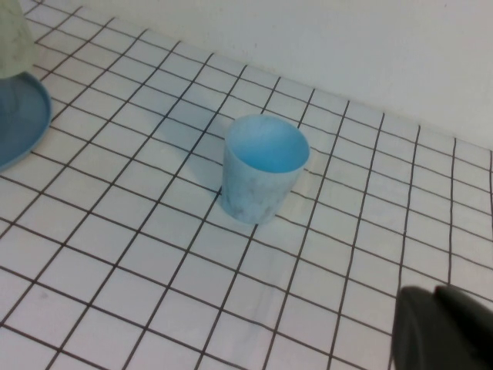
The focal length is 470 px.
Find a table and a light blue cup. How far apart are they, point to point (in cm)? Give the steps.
Table: at (154, 255), depth ~ 41.2 cm
Light blue cup: at (261, 173), depth ~ 38.6 cm
Gap across the image ~ 11.8 cm
Depth gap = 41.2 - 38.6 = 2.6 cm
Total distance = sqrt(gap across the image**2 + depth gap**2) = sqrt(11.8**2 + 2.6**2) = 12.1 cm
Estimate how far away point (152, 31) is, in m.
0.65
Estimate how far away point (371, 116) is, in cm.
62.0
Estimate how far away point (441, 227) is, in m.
0.51
